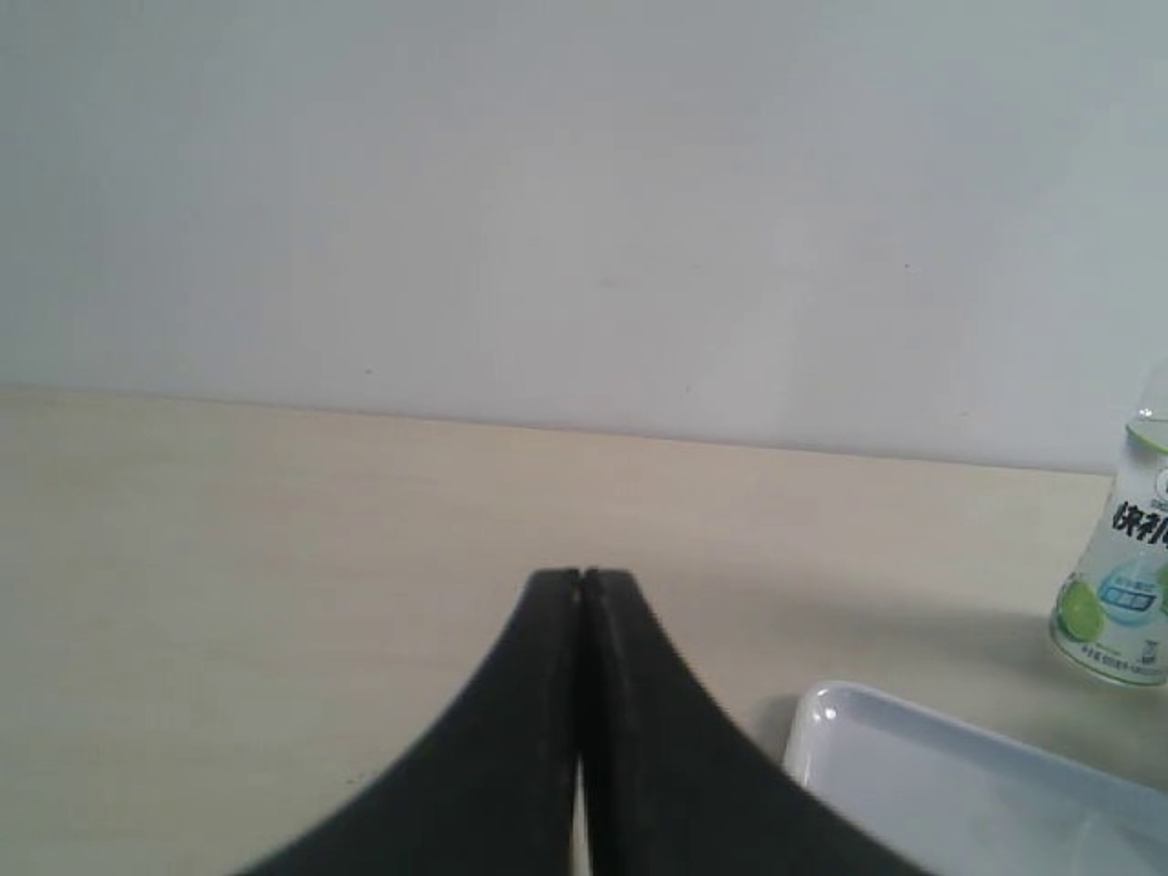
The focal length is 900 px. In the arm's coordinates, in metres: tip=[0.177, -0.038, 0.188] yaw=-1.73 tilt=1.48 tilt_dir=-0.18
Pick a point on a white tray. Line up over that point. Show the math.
White tray: pixel (949, 787)
Spot straight below the gripper: below the image
Error right in the image ≈ 0.199 m
Error up in the image ≈ 0.197 m
Image right, in the arm's axes = (cos(yaw), sin(yaw)) = (cos(-1.73), sin(-1.73)) = (-0.159, -0.987)
Image up, in the arm's axes = (-sin(yaw), cos(yaw)) = (0.987, -0.159)
Move = error right × image right + error up × image up = 0.199 × (-0.159, -0.987) + 0.197 × (0.987, -0.159) = (0.163, -0.228) m
Goal = tip + move = (0.177, -0.038) + (0.163, -0.228) = (0.340, -0.266) m
Distance to move = √(0.163² + (-0.228)²) = 0.280 m
Already lined up (within 0.02 m)? 0.280 ≥ 0.02, so no
